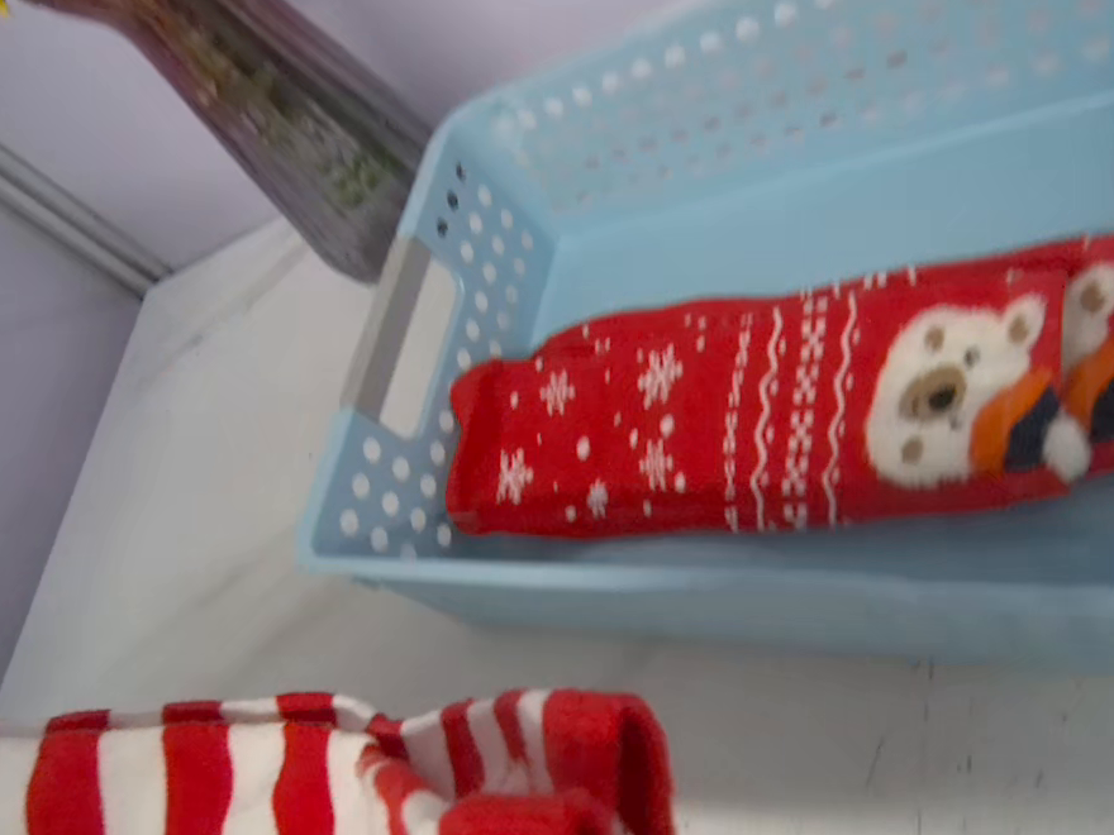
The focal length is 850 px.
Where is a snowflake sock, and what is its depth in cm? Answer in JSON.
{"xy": [865, 400], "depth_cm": 27.9}
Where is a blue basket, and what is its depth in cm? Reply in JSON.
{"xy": [1026, 72], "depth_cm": 29.6}
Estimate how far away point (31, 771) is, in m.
0.208
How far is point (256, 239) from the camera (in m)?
0.672
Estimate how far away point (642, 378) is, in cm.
34.4
